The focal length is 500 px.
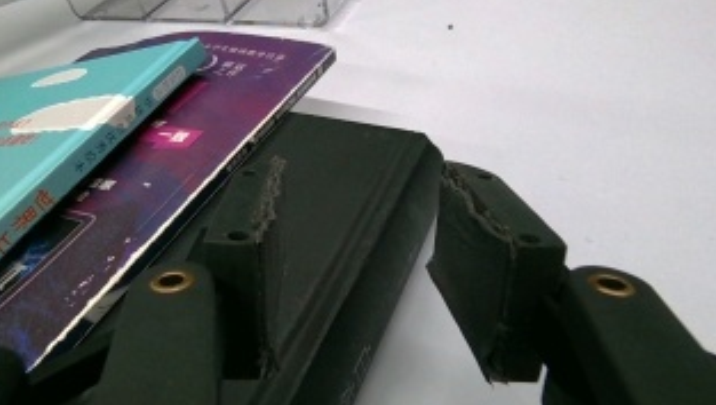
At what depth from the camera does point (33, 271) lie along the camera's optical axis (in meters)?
0.144

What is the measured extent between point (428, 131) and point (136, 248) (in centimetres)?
14.5

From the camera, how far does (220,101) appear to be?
0.196 m

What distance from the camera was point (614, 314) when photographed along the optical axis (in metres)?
0.066

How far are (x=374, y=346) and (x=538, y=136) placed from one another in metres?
0.132

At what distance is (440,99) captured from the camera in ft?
0.843

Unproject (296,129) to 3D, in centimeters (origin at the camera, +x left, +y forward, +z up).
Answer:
(2.4, 18.9, 2.8)

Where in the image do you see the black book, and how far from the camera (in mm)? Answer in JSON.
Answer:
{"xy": [341, 209], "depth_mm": 158}

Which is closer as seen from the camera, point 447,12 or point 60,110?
point 60,110

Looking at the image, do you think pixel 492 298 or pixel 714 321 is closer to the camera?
pixel 492 298

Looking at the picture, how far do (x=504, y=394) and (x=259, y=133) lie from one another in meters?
0.118

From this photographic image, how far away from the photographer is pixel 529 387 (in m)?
0.151

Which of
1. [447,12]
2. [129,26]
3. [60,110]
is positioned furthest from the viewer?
[129,26]

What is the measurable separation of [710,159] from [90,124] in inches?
9.33

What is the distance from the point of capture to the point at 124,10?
0.393 meters

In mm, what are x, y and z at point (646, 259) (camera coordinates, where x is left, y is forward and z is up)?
(-98, 177, -19)

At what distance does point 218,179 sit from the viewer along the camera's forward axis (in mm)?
168

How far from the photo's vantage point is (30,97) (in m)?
0.219
